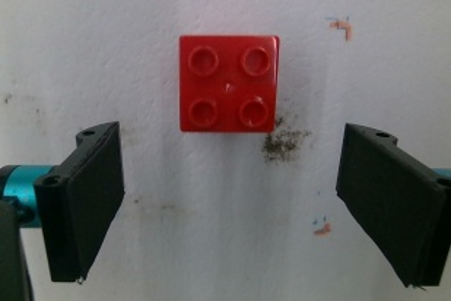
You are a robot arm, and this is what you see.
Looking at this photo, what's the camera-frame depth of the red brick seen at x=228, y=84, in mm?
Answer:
98
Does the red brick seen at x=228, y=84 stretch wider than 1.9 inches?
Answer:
No
